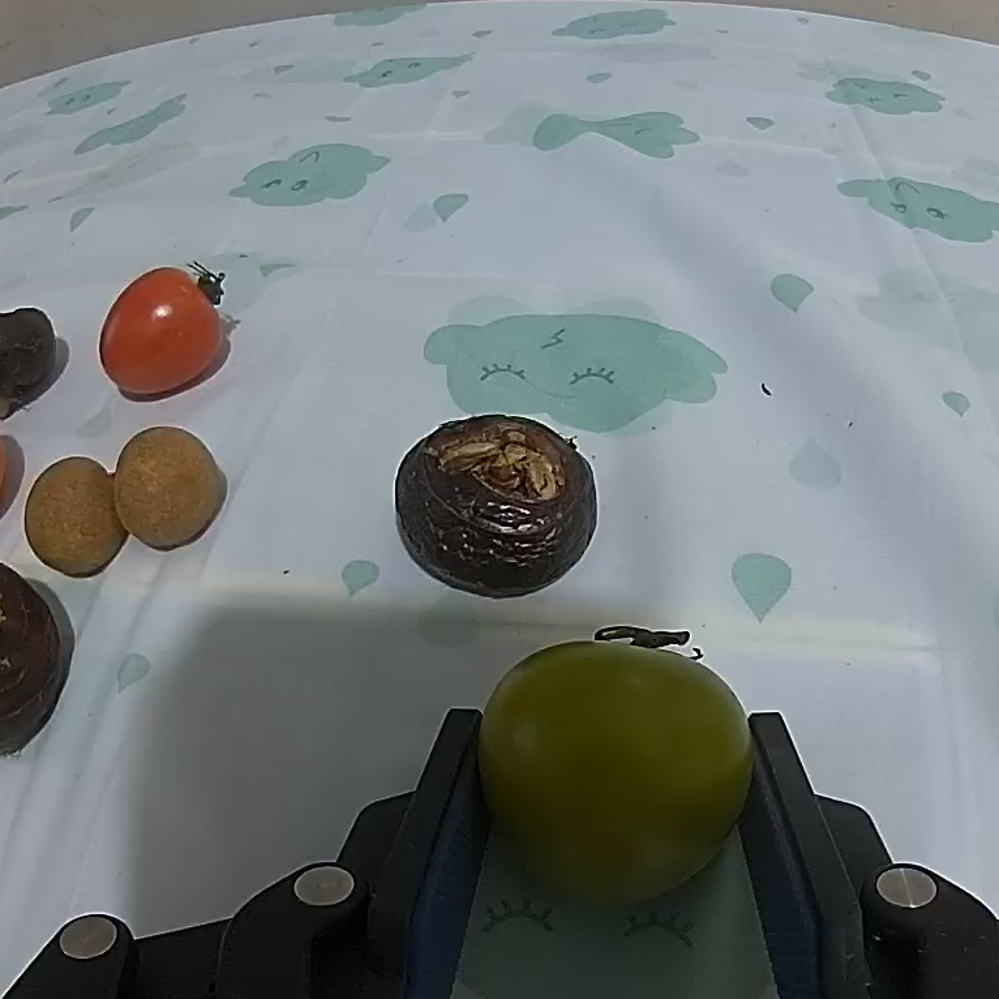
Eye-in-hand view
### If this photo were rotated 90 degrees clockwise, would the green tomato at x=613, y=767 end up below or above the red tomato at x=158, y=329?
below

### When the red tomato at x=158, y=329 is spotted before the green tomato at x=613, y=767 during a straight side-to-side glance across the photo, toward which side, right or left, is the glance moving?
right

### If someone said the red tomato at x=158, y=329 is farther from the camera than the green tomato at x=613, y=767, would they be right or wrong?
right

